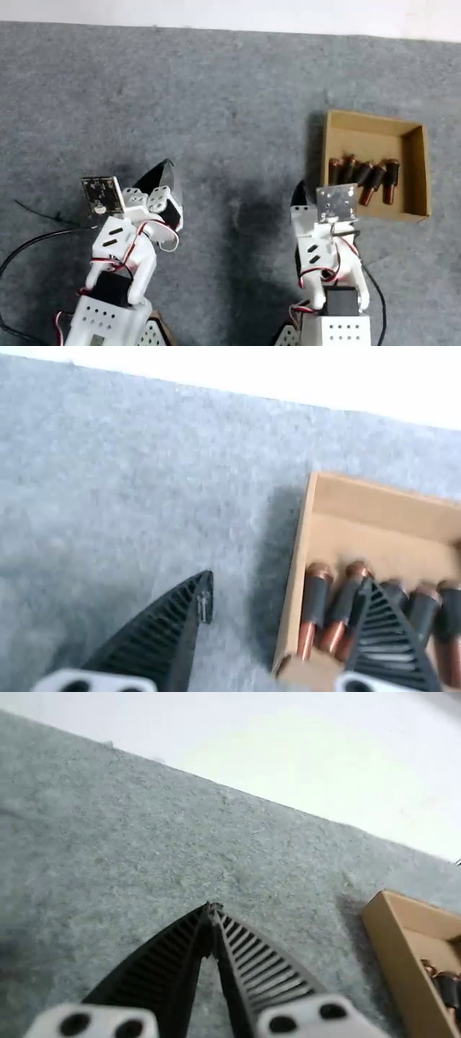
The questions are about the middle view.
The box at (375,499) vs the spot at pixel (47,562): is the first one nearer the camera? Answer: no
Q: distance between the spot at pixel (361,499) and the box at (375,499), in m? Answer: 0.011 m
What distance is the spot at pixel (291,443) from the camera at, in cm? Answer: 34.9 cm
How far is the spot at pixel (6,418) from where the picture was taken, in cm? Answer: 31.7 cm
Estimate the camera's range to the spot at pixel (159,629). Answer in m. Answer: 0.093 m
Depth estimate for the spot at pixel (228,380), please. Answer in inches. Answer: 16.4 in
